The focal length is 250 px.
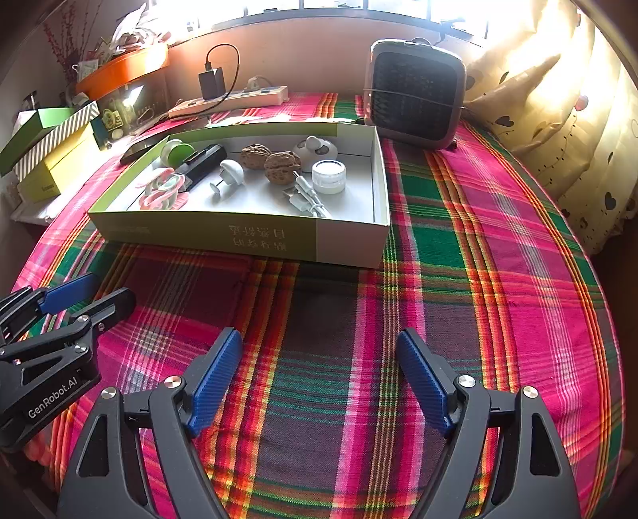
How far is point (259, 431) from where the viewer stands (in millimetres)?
92

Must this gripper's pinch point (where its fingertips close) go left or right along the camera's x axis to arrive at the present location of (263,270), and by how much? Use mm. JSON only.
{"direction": "left", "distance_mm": 33}

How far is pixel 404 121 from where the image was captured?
0.23 meters

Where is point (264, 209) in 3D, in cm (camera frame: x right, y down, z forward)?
(-3.9, -4.4, 17.9)

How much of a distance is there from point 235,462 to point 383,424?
7.1 cm

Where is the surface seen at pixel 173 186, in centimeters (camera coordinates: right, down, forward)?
(-11.9, -6.7, 17.0)

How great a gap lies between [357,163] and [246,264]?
0.477 ft

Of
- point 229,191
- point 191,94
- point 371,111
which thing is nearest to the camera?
point 229,191

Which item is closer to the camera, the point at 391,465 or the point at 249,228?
the point at 391,465

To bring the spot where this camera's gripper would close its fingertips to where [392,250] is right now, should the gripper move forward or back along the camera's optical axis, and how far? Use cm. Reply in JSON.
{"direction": "forward", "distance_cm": 2.6}

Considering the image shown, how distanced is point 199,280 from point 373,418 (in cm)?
12.6

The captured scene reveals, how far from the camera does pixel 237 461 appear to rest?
0.08m

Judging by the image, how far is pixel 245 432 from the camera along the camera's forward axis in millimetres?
91

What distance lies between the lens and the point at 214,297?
0.444 ft

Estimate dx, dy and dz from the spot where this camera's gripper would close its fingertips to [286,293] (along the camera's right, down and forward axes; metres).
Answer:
(-0.018, -0.022, 0.008)

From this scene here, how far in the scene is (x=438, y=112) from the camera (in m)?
0.21

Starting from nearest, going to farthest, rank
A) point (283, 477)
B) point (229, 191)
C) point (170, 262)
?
point (283, 477) < point (170, 262) < point (229, 191)

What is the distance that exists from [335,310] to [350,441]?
69mm

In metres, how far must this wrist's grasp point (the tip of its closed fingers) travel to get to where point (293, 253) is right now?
0.05

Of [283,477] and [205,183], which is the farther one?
[205,183]

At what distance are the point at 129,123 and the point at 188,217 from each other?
0.57m

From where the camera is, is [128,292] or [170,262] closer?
[128,292]

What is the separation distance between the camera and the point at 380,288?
13.9 centimetres

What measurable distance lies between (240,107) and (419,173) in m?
0.36

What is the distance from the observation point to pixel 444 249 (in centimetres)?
15.6

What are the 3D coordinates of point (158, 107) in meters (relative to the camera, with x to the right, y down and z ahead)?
(-0.427, -0.433, 0.451)

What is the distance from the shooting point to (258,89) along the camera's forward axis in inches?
15.09
